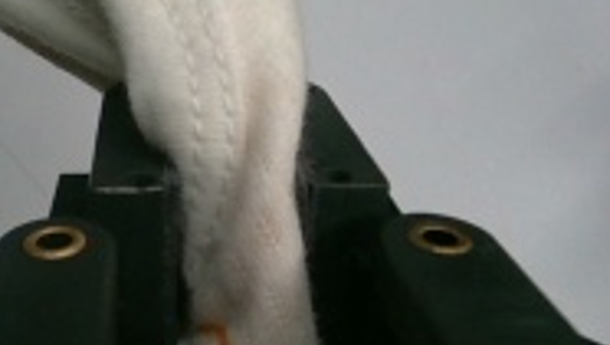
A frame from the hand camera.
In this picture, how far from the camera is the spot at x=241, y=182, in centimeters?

Roughly 9.2 centimeters

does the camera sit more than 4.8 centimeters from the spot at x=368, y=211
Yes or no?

Yes

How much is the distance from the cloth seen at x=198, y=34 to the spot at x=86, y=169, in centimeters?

Roughly 17.7 centimeters

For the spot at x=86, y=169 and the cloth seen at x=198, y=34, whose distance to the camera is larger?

The spot at x=86, y=169

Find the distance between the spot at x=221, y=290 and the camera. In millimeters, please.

Roughly 91 millimeters

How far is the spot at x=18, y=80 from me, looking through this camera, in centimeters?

Roughly 25.4 centimeters

